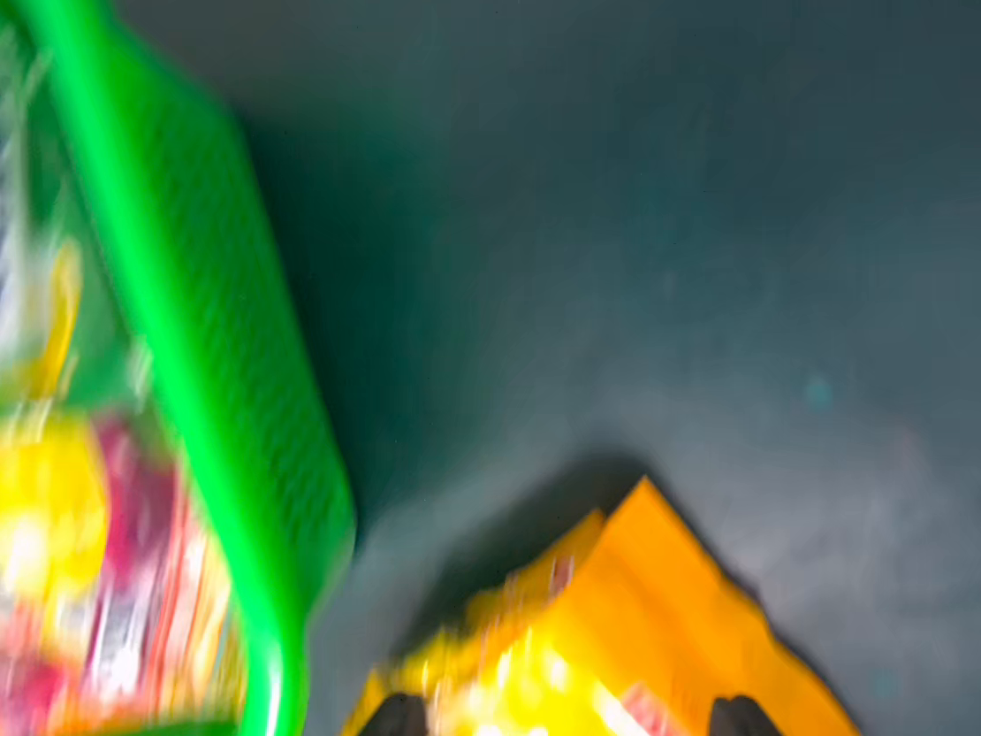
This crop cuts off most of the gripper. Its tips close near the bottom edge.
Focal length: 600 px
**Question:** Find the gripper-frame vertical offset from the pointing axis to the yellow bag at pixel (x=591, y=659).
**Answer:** Move the gripper 5.4 centimetres down.

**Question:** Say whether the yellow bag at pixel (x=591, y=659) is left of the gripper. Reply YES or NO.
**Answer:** NO

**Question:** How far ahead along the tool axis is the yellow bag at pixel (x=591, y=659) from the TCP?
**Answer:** 6.1 centimetres in the pointing direction.

